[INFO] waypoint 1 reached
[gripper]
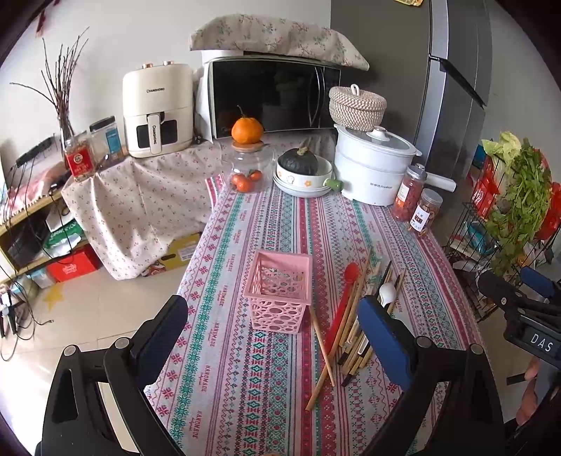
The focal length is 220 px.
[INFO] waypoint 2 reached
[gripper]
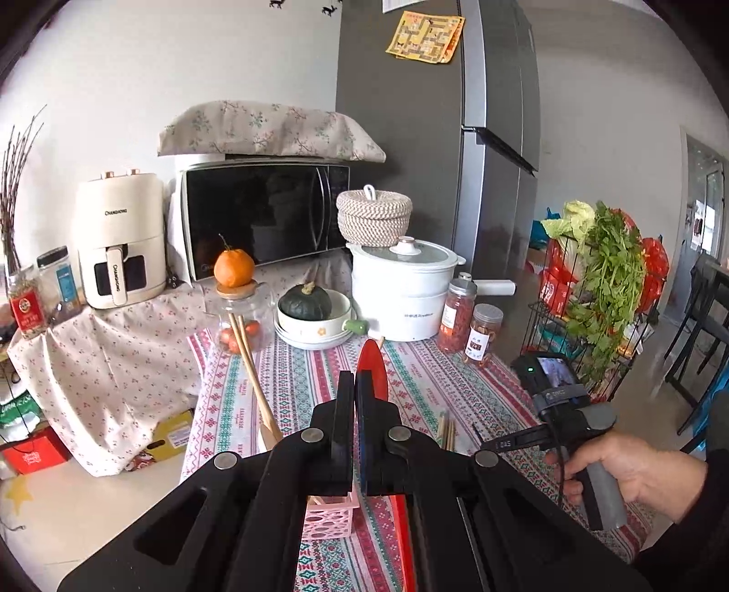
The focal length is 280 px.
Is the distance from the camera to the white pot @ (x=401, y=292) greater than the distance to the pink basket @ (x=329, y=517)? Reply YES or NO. YES
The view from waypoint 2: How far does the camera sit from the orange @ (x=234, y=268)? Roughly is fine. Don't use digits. forty-nine centimetres
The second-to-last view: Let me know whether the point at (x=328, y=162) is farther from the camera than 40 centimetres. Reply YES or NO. YES
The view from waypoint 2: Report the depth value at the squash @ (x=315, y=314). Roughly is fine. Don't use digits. fifty-four centimetres
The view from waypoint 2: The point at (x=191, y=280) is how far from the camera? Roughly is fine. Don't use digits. fifty-five centimetres
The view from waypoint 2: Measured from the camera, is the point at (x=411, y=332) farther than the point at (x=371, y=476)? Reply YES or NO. YES
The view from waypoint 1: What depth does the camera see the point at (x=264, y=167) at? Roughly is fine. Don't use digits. fifty-nine centimetres
